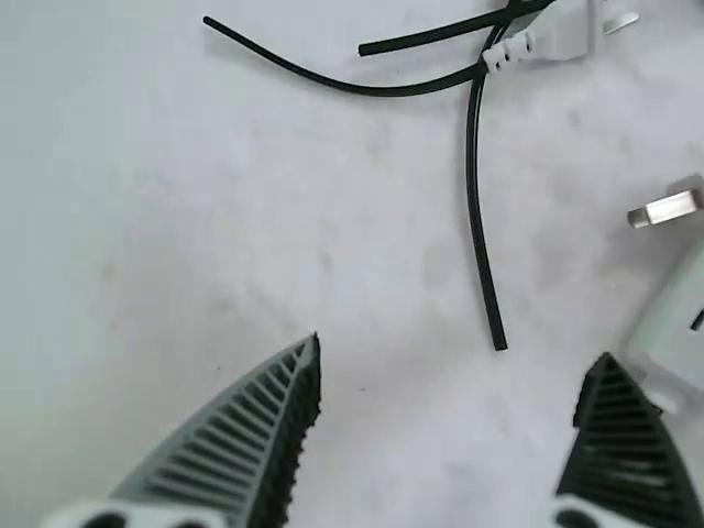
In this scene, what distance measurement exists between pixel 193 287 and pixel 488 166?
0.359ft

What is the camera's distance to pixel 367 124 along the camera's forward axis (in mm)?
172

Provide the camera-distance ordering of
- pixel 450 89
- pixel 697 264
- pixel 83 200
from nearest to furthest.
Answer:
pixel 697 264 → pixel 450 89 → pixel 83 200

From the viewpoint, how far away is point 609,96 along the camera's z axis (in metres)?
0.155

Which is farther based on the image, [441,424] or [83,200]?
[83,200]

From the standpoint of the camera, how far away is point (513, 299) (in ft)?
0.505

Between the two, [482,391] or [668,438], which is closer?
[668,438]

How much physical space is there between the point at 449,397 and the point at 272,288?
2.67 inches

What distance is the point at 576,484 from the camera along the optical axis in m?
0.085

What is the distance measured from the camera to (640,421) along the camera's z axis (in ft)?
0.301

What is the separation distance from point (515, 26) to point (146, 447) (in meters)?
0.188

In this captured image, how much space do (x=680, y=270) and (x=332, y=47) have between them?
0.131 meters

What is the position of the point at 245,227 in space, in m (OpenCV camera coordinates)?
(-0.034, -0.011, 0.177)

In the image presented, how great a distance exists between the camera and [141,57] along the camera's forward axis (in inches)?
7.71

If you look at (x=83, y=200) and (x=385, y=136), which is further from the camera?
(x=83, y=200)

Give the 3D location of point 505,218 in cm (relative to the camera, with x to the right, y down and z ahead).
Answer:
(5.2, -1.2, 15.7)

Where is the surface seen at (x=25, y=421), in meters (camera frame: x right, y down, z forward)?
(-0.118, 0.061, 0.188)

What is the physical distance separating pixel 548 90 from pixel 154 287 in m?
0.150

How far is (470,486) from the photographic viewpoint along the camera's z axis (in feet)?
0.491

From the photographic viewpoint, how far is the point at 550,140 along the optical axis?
0.157m

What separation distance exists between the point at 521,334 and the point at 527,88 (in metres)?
0.078

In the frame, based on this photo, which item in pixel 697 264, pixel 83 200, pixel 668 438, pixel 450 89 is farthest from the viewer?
pixel 83 200

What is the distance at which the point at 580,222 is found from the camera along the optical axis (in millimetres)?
152
